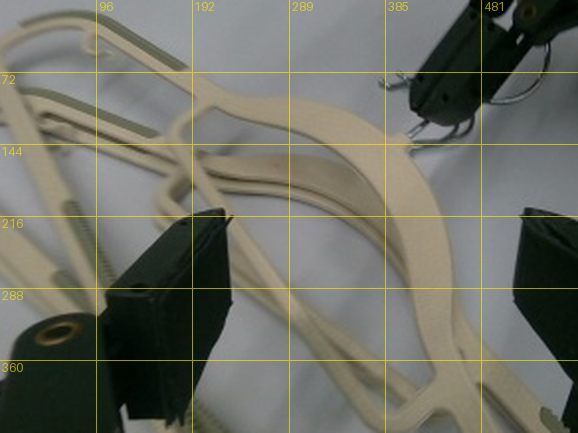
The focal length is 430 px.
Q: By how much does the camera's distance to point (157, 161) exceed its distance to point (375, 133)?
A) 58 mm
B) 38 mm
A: A
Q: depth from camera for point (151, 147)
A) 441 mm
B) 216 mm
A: B
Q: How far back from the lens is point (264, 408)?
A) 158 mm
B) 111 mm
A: A
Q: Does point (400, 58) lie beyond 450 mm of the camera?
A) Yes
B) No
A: B
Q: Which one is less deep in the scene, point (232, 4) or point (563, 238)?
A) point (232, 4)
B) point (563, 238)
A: B
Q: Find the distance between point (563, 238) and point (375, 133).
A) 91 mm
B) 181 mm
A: A
